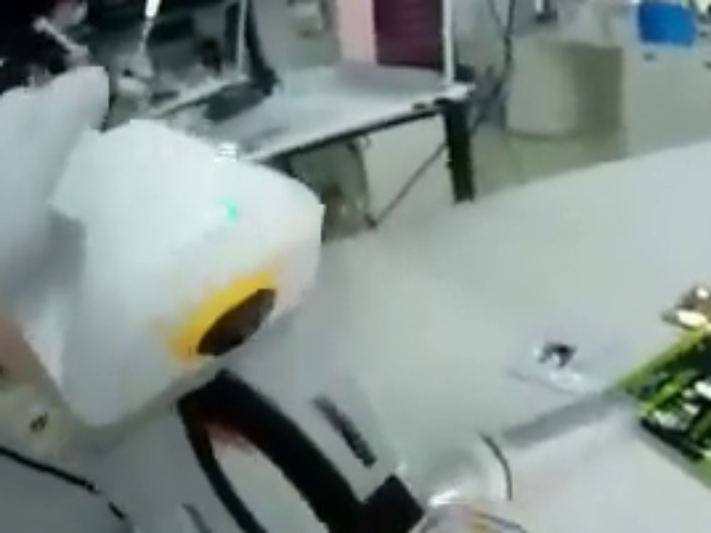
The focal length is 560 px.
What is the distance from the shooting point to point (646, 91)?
2.50 m

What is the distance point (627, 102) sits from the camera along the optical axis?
104.75 inches

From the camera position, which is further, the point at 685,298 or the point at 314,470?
the point at 685,298

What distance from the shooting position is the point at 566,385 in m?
0.32

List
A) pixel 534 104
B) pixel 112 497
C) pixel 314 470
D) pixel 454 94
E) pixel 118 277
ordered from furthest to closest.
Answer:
pixel 534 104, pixel 454 94, pixel 314 470, pixel 112 497, pixel 118 277

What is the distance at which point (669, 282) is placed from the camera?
0.41 meters

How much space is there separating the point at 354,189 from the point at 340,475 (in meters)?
1.90

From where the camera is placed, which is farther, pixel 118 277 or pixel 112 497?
pixel 112 497

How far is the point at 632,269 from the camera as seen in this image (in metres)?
0.43

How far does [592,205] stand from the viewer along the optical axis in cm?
57.8

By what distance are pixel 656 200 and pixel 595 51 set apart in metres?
2.85

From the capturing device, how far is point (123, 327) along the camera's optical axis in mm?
104

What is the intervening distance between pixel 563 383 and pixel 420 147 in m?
1.77

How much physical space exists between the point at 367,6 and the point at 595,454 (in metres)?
0.65

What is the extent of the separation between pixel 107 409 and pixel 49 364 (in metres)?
0.02

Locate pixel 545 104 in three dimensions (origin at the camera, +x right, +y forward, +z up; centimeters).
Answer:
(118.0, 340.3, 108.6)

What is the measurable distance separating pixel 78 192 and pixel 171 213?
2.1 cm

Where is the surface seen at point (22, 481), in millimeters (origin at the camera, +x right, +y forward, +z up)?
(-182, 247, -103)

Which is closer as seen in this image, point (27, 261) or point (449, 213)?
point (27, 261)

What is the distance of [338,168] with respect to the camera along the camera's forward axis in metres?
2.03

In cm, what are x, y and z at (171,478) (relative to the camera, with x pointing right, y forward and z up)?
(-5.1, 14.0, -5.5)

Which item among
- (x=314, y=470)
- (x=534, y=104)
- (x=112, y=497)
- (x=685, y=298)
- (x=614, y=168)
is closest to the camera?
(x=112, y=497)

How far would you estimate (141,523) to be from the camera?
131 millimetres
